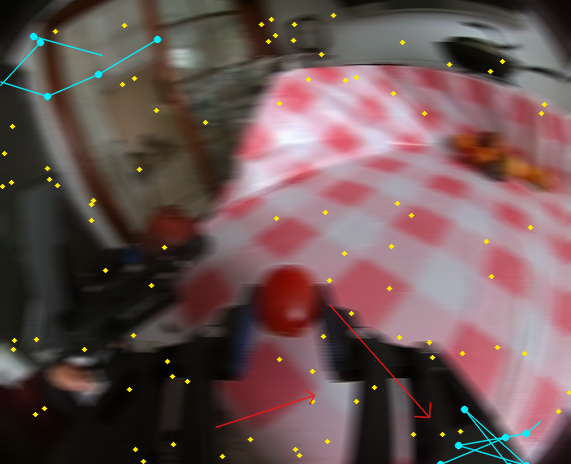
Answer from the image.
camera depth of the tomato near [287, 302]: 104mm
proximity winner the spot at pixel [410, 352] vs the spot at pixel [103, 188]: the spot at pixel [410, 352]
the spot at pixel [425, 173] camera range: 289mm
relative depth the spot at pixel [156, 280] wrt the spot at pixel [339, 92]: -209mm
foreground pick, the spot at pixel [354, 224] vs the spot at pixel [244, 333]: the spot at pixel [244, 333]
